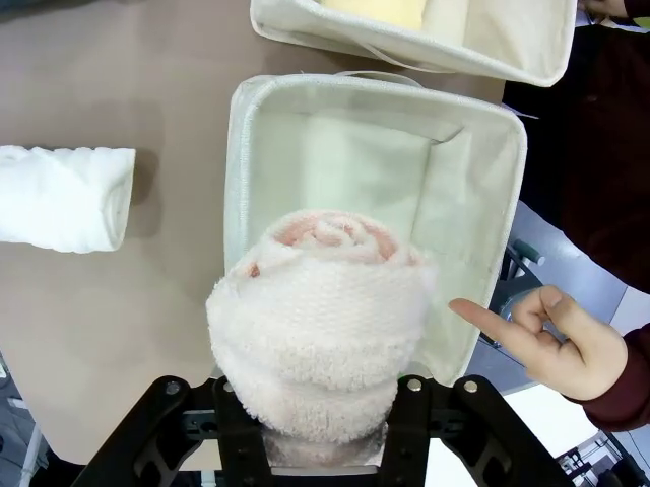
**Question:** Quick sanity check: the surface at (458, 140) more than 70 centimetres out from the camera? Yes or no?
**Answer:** No.

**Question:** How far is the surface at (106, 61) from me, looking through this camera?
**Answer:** 24.9 centimetres.

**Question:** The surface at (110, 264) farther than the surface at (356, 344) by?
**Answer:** 23.9 centimetres.

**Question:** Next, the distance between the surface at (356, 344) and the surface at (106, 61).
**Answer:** 31.5 centimetres.

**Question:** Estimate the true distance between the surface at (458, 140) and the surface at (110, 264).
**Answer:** 36.7 centimetres.

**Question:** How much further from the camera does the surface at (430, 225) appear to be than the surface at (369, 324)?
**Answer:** 29.3 centimetres.

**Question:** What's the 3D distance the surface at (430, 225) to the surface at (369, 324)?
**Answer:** 31.2 centimetres.

